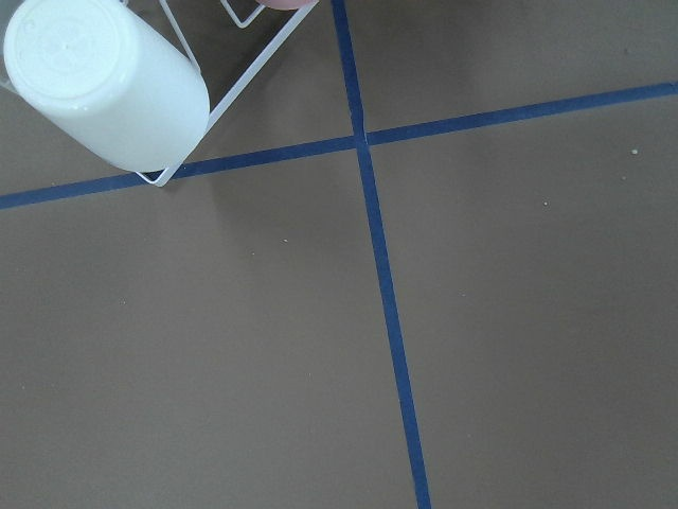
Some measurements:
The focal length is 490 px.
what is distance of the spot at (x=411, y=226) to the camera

Close to 36.3 centimeters.

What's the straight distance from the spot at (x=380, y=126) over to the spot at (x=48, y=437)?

Estimated: 33.7 centimeters.

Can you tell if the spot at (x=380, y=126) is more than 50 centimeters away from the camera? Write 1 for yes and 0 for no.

0

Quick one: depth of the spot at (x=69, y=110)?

Its depth is about 20.7 centimeters.

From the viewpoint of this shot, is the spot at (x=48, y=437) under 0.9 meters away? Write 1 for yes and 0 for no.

1

